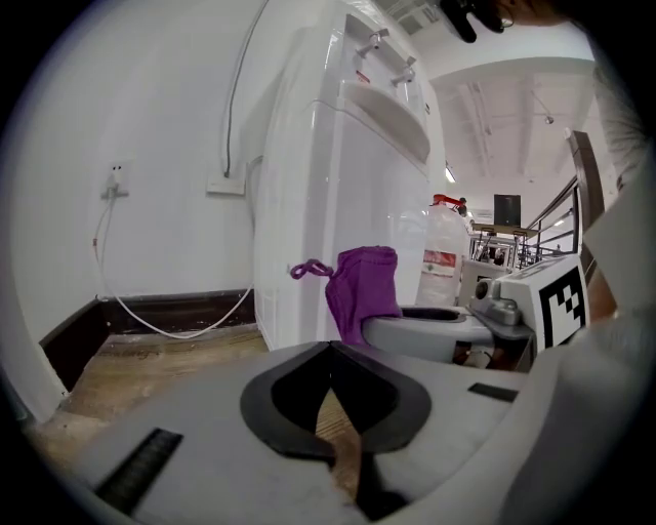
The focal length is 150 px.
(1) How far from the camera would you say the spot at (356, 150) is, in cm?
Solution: 15.7 centimetres
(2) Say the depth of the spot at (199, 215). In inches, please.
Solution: 11.3 inches
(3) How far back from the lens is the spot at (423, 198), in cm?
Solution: 27.0 centimetres
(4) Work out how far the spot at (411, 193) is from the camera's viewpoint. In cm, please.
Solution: 23.9 centimetres
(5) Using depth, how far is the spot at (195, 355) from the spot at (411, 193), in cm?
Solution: 52.8 centimetres
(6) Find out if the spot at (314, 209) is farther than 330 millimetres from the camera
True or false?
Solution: false
